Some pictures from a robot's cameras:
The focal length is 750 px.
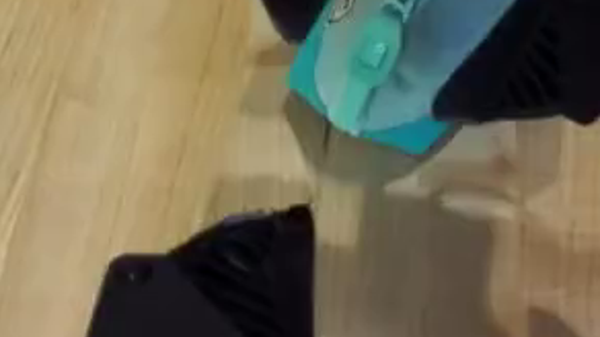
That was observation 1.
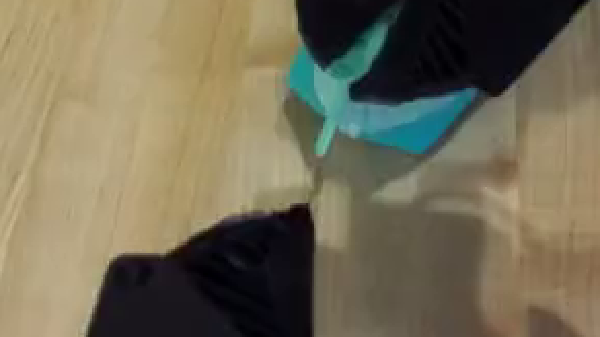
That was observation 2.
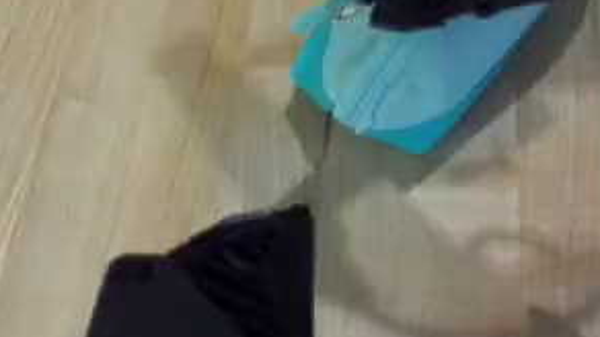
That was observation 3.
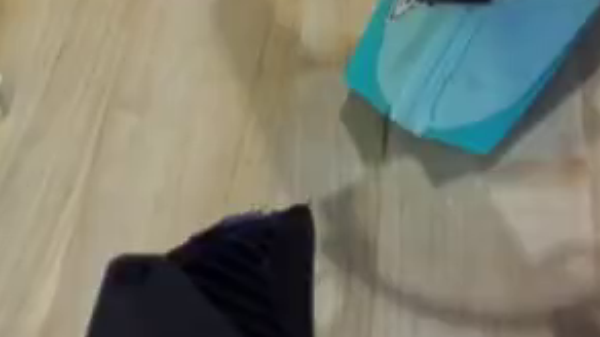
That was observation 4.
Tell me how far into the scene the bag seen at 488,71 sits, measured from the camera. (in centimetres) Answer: About 30.8 cm
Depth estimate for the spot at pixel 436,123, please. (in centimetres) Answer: About 30.9 cm
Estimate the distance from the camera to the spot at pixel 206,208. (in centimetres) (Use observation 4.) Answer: About 33.7 cm
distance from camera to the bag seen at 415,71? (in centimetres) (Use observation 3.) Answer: About 31.3 cm
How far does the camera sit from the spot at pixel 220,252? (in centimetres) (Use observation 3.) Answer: About 15.0 cm
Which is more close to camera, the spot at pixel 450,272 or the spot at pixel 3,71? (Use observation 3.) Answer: The spot at pixel 450,272
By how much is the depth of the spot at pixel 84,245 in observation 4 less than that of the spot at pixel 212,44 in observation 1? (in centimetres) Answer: 5.3 cm
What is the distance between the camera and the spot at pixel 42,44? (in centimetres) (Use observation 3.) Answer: About 39.0 cm
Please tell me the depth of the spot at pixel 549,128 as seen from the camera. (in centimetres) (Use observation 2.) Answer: About 35.7 cm
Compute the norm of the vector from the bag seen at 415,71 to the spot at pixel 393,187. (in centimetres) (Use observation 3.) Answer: About 6.0 cm
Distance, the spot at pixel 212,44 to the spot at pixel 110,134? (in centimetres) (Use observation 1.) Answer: About 7.1 cm
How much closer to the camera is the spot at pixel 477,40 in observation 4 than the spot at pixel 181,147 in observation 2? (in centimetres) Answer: 6.5 cm
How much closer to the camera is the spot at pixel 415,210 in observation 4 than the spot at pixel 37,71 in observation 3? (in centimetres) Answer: 5.5 cm
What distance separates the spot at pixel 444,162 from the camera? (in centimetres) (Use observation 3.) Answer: About 35.0 cm
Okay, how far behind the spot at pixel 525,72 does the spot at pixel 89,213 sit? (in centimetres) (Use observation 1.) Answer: About 10.1 cm
